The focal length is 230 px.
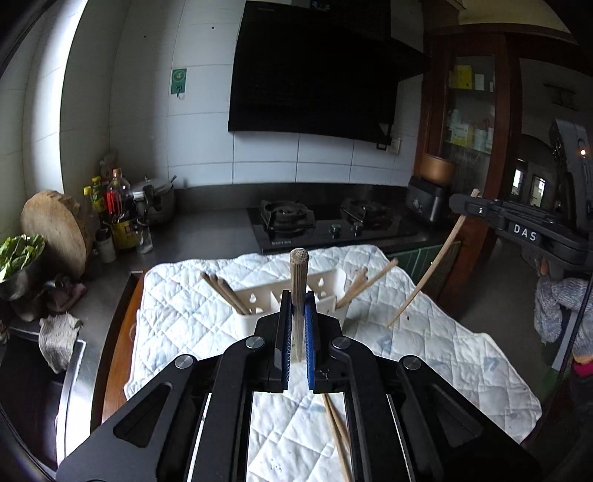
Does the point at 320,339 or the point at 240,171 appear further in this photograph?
the point at 240,171

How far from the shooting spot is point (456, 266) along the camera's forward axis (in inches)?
44.43

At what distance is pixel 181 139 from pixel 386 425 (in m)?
1.145

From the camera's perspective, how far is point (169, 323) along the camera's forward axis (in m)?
0.401

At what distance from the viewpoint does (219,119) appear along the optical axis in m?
0.913

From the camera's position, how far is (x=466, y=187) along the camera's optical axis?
1089 millimetres

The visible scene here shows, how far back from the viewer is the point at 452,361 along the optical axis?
0.345 metres

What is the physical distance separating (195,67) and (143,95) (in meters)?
0.274

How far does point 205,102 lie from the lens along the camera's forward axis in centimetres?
84.9

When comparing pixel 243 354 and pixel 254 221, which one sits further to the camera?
pixel 254 221

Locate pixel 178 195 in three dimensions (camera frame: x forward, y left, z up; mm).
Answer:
(971, 577, 210)

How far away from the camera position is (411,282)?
0.598m

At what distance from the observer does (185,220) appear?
3.048ft

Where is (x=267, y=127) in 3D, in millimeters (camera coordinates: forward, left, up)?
(945, 145, 509)

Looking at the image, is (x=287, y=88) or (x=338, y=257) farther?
(x=287, y=88)

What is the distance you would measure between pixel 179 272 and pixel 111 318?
23.4 cm

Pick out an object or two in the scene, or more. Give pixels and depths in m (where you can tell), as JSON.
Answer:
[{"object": "wooden chopstick", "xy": [297, 282], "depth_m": 0.106}, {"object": "gas hob", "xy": [326, 223]}, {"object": "quilted white mat", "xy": [426, 341], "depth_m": 0.405}, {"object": "white utensil caddy", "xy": [256, 300], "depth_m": 0.342}, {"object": "round wooden board", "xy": [56, 230]}, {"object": "pot", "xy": [156, 197], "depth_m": 0.751}]

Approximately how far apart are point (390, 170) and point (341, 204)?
430 mm
